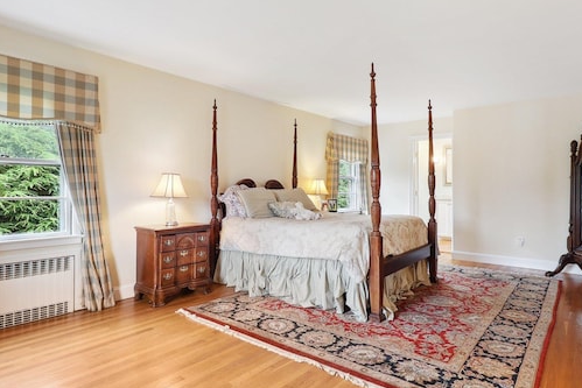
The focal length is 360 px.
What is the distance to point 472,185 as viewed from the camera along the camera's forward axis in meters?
5.24

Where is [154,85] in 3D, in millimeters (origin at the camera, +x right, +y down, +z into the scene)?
(-1427, -1141, 3895)

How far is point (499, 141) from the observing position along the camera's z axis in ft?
16.3

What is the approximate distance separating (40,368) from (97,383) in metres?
0.47

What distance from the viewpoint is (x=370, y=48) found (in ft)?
10.4

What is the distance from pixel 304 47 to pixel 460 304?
2746 millimetres

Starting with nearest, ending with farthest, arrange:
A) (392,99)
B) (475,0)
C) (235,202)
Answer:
(475,0)
(235,202)
(392,99)

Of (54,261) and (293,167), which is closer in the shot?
(54,261)

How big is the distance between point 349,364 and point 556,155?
424 centimetres

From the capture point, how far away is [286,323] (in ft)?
9.32

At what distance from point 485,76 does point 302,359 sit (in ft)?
11.5

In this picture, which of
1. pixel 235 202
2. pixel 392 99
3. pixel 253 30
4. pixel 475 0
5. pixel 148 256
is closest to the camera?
pixel 475 0

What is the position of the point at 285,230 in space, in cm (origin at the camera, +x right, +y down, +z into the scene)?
(-5, 36, 349)

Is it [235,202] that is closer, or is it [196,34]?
[196,34]

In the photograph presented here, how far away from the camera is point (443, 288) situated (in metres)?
3.74

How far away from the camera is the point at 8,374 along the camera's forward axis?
7.14 feet

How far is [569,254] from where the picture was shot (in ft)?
13.1

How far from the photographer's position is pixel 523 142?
4755mm

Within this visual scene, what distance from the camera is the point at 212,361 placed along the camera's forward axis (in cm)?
226

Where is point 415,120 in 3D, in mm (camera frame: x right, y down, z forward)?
(2246, -1311, 6262)

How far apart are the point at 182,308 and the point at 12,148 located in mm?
1930

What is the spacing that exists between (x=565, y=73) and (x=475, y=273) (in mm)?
2476

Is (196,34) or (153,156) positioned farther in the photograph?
(153,156)
